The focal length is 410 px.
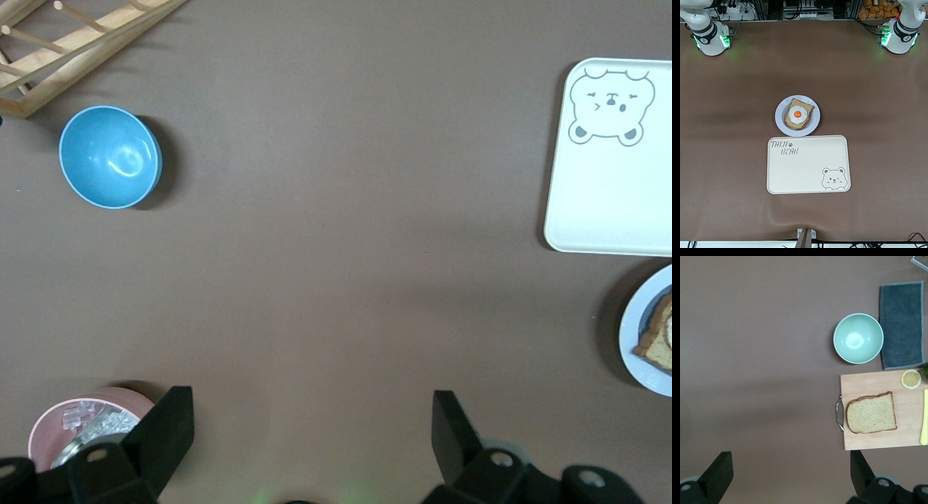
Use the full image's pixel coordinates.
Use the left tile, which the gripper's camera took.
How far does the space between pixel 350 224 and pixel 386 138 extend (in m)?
0.133

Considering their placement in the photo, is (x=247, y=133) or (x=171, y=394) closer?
(x=171, y=394)

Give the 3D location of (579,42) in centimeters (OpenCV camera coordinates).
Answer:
(32.6, -29.1, 54.9)

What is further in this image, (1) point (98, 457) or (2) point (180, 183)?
(2) point (180, 183)

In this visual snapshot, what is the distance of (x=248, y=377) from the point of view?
652mm

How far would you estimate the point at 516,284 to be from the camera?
0.615m

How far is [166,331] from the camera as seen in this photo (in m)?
0.640

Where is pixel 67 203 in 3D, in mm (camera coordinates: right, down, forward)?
(-407, -80, 604)

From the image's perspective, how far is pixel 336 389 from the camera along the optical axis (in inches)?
25.67

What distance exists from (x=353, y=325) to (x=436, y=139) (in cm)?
30.3

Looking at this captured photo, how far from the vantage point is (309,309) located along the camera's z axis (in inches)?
24.73

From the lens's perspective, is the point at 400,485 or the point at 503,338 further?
the point at 400,485

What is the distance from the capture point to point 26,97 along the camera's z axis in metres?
0.557

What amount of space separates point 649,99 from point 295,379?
65.6 centimetres

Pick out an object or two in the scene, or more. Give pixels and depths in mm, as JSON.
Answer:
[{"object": "plate", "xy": [631, 326], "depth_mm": 597}]

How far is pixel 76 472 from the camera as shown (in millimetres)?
99

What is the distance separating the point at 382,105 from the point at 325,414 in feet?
1.589

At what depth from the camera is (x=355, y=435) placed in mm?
667
